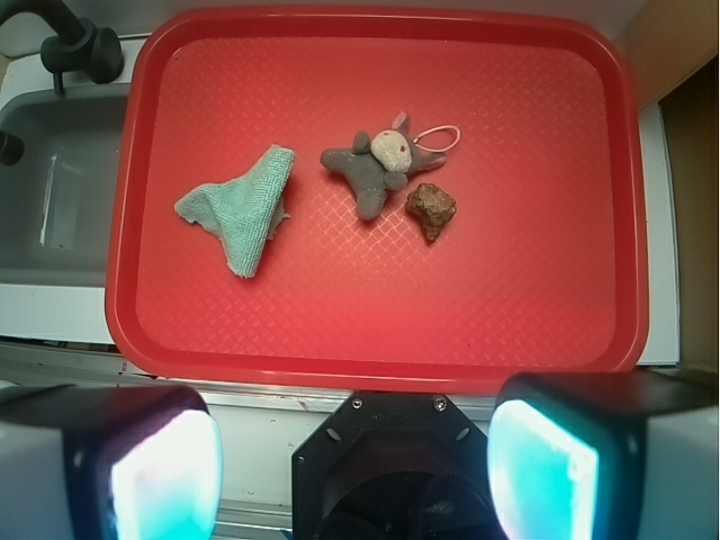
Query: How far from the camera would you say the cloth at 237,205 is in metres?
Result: around 0.259 m
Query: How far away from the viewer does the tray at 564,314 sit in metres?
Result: around 0.279 m
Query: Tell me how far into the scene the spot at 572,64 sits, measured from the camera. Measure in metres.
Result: around 0.298 m
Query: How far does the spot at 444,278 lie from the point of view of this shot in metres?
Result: around 0.284 m
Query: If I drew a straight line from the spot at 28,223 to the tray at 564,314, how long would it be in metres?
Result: around 0.467 m
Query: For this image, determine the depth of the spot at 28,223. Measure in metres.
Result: around 0.318 m
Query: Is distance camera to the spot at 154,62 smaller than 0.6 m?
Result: yes
